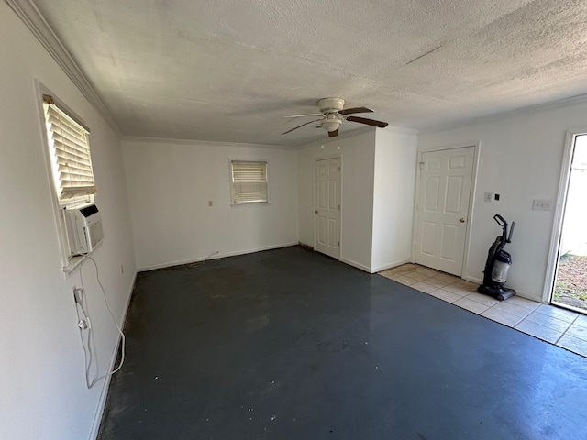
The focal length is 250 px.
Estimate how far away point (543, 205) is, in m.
2.952
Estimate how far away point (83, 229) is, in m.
1.525
